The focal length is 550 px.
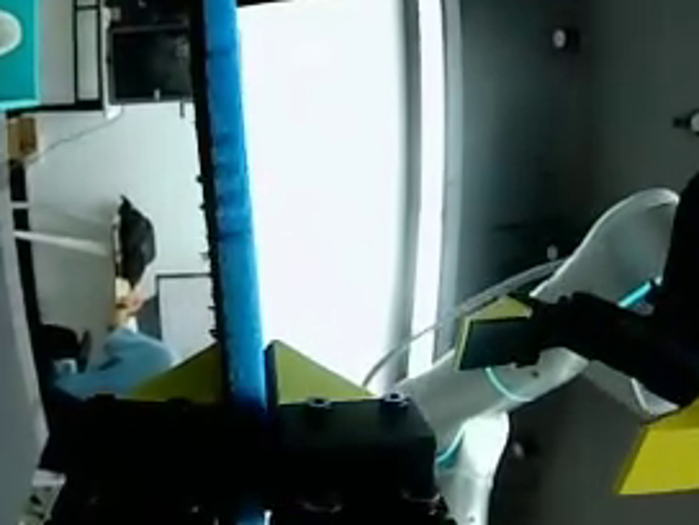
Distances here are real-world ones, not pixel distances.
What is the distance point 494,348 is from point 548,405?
363.9 centimetres

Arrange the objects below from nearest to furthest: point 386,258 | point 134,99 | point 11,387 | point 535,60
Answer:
1. point 11,387
2. point 134,99
3. point 535,60
4. point 386,258

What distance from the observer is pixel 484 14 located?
298.0cm

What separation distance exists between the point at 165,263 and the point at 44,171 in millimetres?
904

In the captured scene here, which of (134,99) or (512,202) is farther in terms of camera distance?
(512,202)

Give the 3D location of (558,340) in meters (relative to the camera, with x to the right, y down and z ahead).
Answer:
(0.094, 0.038, 0.231)

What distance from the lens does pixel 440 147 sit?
3.108 meters

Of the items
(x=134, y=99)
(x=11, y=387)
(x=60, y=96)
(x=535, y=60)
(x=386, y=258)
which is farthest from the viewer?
(x=386, y=258)

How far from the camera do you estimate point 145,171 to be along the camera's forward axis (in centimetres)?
291.5

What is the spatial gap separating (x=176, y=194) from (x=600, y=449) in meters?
3.001

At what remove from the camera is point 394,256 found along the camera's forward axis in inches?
144.26

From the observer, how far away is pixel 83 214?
287.2 cm

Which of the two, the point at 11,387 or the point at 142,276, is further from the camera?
the point at 142,276

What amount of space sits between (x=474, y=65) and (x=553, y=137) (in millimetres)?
690

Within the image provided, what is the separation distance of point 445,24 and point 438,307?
1.699 meters

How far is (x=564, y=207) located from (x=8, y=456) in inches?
124.74

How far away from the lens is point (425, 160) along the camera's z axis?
3.216 meters

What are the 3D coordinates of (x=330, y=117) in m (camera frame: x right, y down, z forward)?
(-0.110, -0.877, 3.212)

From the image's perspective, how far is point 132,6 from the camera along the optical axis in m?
2.238

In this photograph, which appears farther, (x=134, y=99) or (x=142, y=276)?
(x=142, y=276)

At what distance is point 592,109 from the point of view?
2.816 m

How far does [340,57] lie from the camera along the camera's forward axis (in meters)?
3.128

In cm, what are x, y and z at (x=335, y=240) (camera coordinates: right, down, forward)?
(-9.0, -13.8, 345.9)
